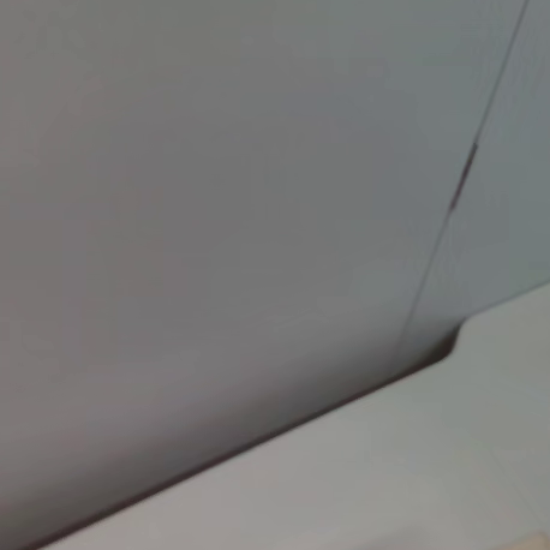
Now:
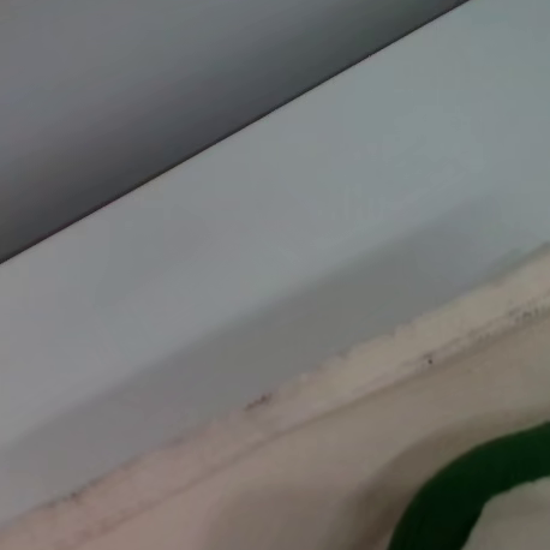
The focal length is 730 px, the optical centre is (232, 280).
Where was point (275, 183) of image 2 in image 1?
[254, 502]
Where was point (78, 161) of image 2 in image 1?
[109, 472]
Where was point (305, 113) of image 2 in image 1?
[278, 451]
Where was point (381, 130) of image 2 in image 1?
[332, 470]
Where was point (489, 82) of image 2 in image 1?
[410, 442]
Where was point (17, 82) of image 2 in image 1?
[89, 416]
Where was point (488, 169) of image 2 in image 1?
[410, 509]
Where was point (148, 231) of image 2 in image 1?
[155, 532]
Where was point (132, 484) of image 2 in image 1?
out of view
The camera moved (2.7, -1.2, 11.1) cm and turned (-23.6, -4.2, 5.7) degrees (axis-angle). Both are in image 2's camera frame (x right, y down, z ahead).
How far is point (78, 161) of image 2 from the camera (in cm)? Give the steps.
In image 1: (109, 472)
Lens distortion: small
With the camera's turn undone = (109, 472) rotated by (23.6, 4.2, -5.7) degrees = (170, 174)
Parallax in x = 170 - 78 = 92 px
Pixels from centre = 170 - 232 = -62 px
Depth = (focal length × move right - pixels from centre × move ahead) / parallax = (730 × 2.7 - (-62) × 11.1) / 92 = (1971 - (-688.2)) / 92 = 2659.2 / 92 = 28.9 cm
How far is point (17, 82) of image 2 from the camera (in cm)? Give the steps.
In image 1: (89, 416)
Lens distortion: small
With the camera's turn undone = (89, 416) rotated by (23.6, 4.2, -5.7) degrees = (143, 122)
Parallax in x = 143 - 17 = 126 px
Pixels from centre = 143 - 232 = -89 px
Depth = (focal length × move right - pixels from centre × move ahead) / parallax = (730 × 2.7 - (-89) × 11.1) / 126 = (1971 - (-987.9)) / 126 = 2958.9 / 126 = 23.5 cm
